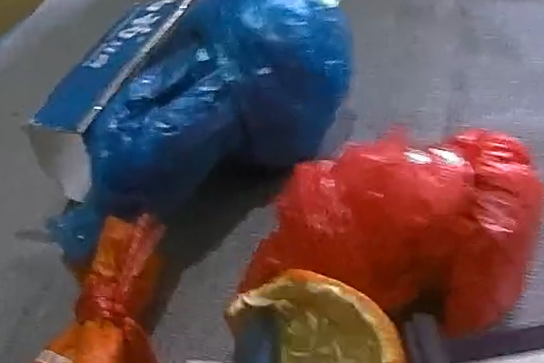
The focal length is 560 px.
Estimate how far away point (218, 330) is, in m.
0.174
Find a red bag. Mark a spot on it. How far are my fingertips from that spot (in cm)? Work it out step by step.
Where the fingertips would meet: at (335, 334), depth ≈ 12.9 cm
Red bag: at (392, 218), depth ≈ 12.7 cm
Ahead = object depth - fingertip depth = 12.7 - 12.9 = -0.2 cm
Right of the fingertips ≈ 1.3 cm
Down from the fingertips ≈ -2.8 cm
Straight-line distance = √(ahead² + right² + down²) = √((-0.2)² + 1.3² + (-2.8)²) = 3.1 cm
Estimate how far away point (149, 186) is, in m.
0.171
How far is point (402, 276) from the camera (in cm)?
12.9
